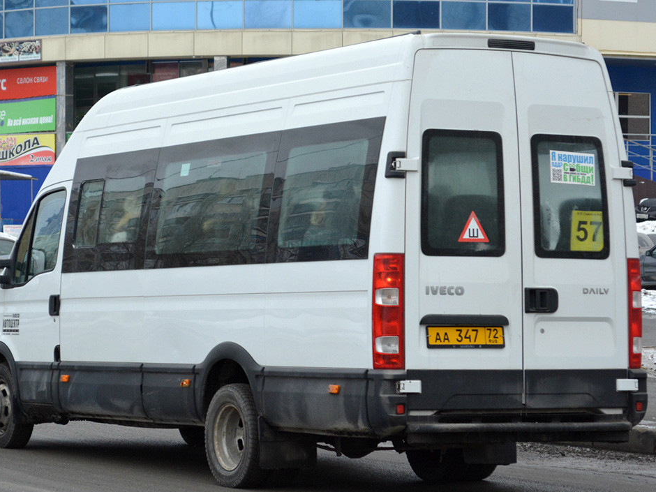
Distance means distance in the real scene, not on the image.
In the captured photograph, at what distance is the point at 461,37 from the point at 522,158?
2.60ft

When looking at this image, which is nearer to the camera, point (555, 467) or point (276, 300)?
point (276, 300)

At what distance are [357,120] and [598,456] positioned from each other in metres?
4.16

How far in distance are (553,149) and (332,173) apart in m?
1.32

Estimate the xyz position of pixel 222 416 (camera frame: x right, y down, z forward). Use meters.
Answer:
(-0.68, 1.10, 8.43)

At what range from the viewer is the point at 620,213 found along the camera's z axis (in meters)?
7.98

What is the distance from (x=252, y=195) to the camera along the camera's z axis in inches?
330

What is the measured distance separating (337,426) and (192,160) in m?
2.39

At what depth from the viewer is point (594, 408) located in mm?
7725

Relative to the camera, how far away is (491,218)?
298 inches

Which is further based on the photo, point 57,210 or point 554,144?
point 57,210

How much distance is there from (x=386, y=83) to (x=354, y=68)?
0.35m

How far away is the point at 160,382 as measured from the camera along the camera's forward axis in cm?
895

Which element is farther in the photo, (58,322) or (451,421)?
(58,322)

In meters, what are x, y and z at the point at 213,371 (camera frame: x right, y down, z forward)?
(-0.75, 0.83, 8.61)

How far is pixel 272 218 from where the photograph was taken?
26.8 ft

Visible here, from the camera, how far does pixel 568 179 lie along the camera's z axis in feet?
25.8

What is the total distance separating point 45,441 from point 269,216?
4.00m

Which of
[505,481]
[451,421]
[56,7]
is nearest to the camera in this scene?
[451,421]

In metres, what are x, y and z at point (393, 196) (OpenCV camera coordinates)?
(0.37, -0.28, 7.33)

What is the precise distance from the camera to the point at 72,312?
9884 mm

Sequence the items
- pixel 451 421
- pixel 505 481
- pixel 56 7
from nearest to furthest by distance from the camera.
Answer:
pixel 451 421, pixel 505 481, pixel 56 7

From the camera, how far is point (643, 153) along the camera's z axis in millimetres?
50141
